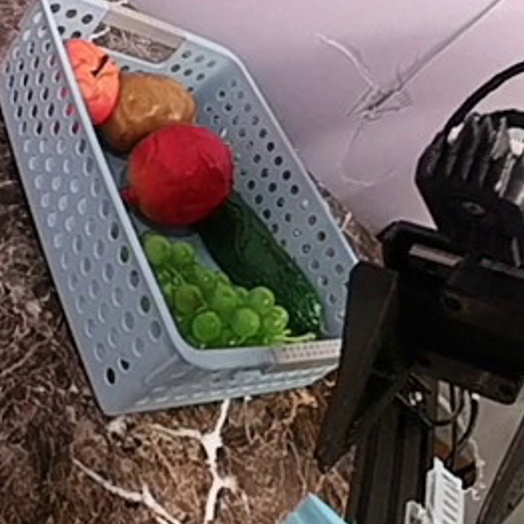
In the real scene, the cucumber seen at column 235, row 237 and the red fruit seen at column 179, row 167 are separated by 3.1 inches, point to point.
The camera sees the red fruit seen at column 179, row 167 at a depth of 17.4 inches.
The depth of the cucumber is 19.7 inches.
